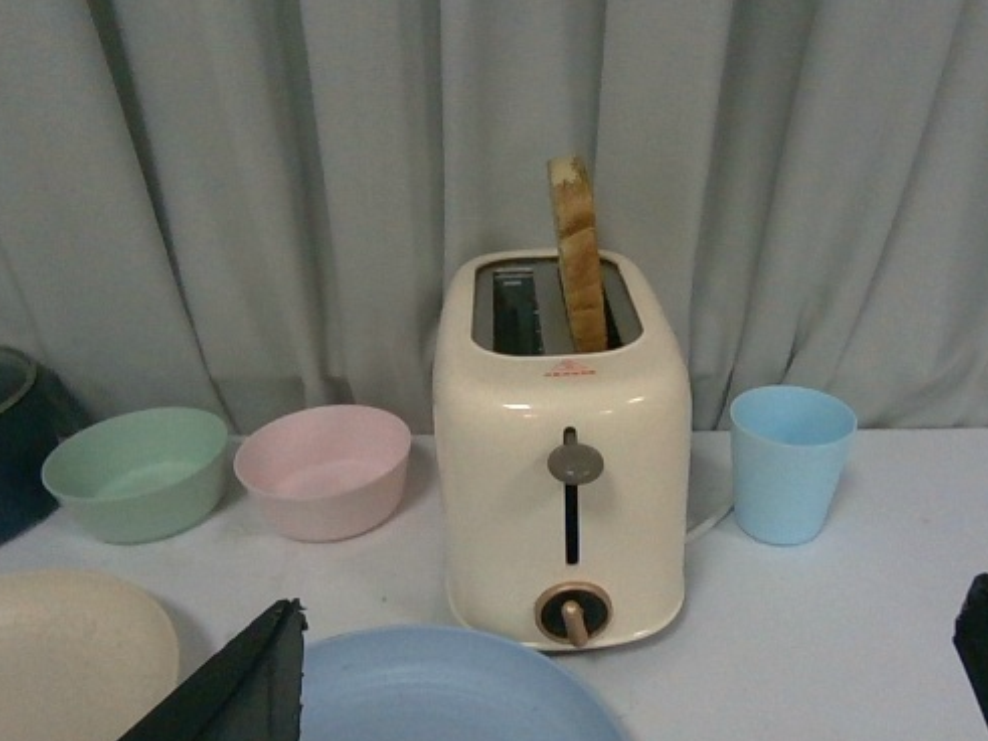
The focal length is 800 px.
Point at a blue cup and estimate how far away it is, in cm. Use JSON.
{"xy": [795, 486], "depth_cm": 47.9}
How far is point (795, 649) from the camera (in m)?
0.436
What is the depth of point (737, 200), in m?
0.517
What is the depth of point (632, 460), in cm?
37.0
